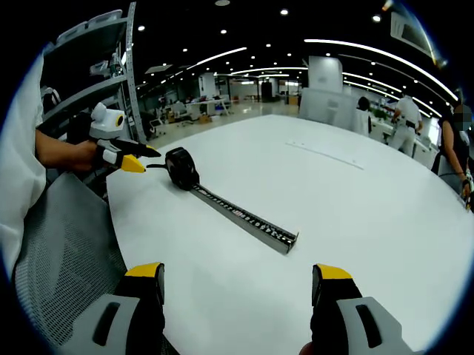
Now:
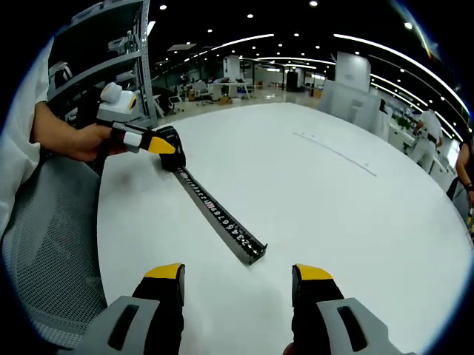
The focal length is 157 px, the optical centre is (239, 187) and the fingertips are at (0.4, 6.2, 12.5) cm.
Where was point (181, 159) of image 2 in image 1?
[195, 178]
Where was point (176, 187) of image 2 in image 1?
[197, 203]
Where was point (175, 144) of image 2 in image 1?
[189, 164]
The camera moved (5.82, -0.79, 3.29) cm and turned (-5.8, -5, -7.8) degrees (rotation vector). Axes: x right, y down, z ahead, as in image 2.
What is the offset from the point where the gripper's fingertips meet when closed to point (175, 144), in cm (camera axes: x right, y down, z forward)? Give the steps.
In image 1: (189, 164)
Lens distortion: too large to triangulate
Depth by eye ≈ 29.4 cm
Right of the camera ≈ -13.1 cm
Down from the camera ≈ -8.8 cm
From the fingertips = (right, down, depth) - fingertips = (-13.1, -8.8, 29.4) - (0.4, 6.2, 12.5) = (-13.5, -15.0, 16.9) cm
Between the fingers? no
